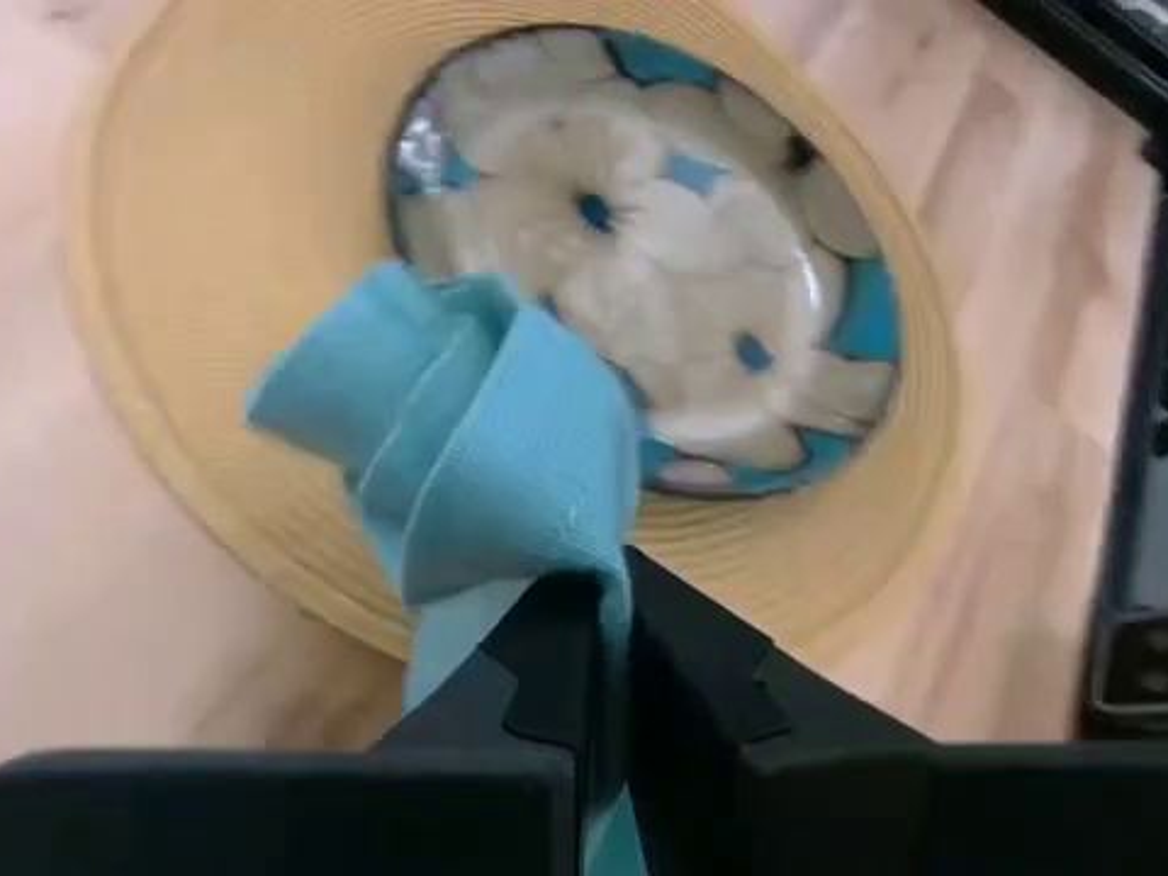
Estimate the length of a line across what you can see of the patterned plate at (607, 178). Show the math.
Actual size ~ 21.2 cm
Edge pixels: (453, 56), (861, 440)
Size in pixels = sqrt((861 - 453)**2 + (440 - 56)**2) = 560 px
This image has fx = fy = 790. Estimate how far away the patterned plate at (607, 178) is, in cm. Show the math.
Depth = focal length * actual size / size in pixels = 790 * 21.2 / 560 = 29.9 cm
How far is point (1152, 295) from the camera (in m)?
0.433
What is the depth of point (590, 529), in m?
0.091
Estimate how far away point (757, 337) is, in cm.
31.6
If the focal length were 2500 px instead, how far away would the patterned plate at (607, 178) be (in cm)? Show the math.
Depth = focal length * actual size / size in pixels = 2500 * 21.2 / 560 = 94.6 cm
